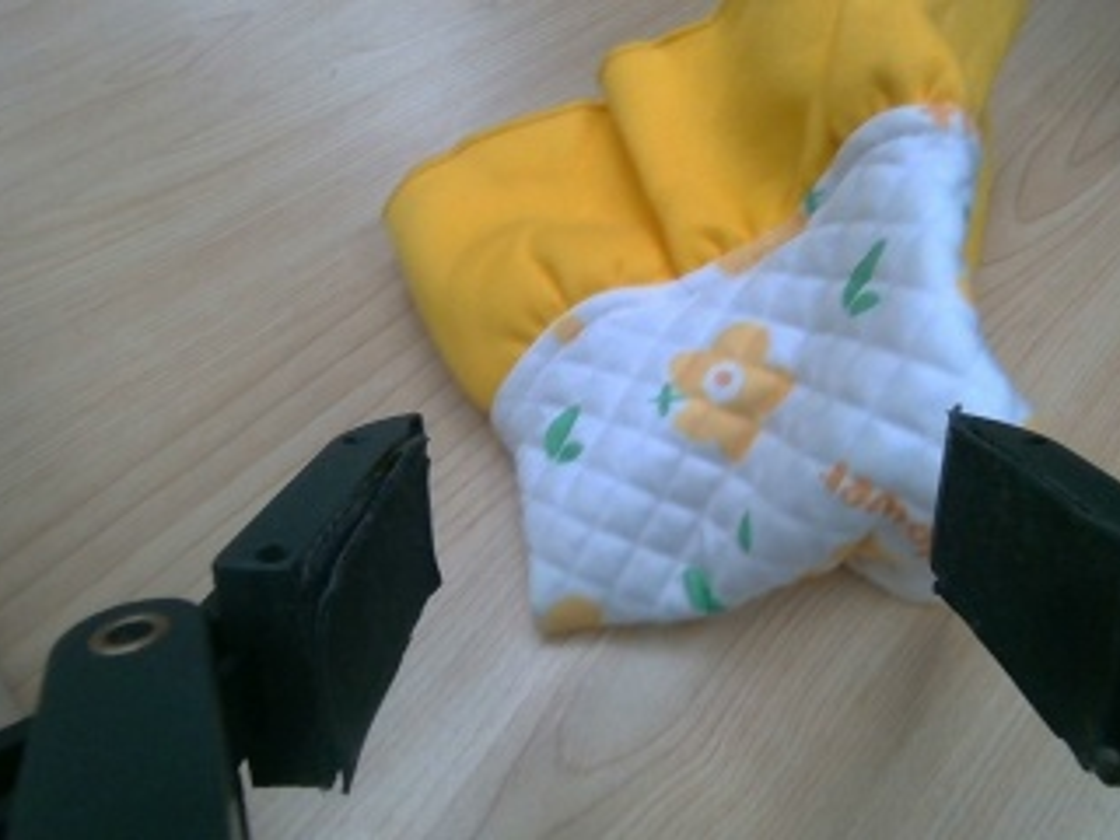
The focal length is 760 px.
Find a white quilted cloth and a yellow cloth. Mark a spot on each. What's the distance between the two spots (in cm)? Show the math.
White quilted cloth: pixel (722, 407), depth: about 16.4 cm
Yellow cloth: pixel (614, 190), depth: about 20.8 cm
Offset in the image plane: about 6.4 cm
Depth offset = 20.8 - 16.4 = 4.4 cm
Distance = sqrt(offset in the image plane^2 + depth offset^2) = sqrt(6.4^2 + 4.4^2) = 7.8 cm
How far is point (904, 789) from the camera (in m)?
0.164
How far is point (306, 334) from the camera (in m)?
0.220
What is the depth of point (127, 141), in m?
0.258
